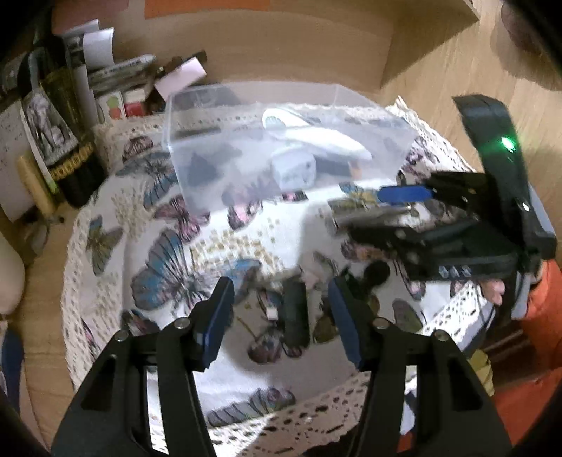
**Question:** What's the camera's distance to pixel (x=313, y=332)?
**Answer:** The depth is 12.6 centimetres.

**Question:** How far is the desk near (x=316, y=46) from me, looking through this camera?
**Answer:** Around 31.1 centimetres.

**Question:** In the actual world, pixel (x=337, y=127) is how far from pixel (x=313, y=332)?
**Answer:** Approximately 15.5 centimetres.

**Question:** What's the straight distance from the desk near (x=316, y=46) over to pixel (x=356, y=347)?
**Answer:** Just about 47.3 centimetres.

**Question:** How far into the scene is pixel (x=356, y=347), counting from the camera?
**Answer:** 6.2 centimetres.

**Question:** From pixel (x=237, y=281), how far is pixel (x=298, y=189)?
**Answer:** Just about 10.7 centimetres.

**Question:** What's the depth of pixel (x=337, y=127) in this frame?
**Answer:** Its depth is about 16.0 centimetres.

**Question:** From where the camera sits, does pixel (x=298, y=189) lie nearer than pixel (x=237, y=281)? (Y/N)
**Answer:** N

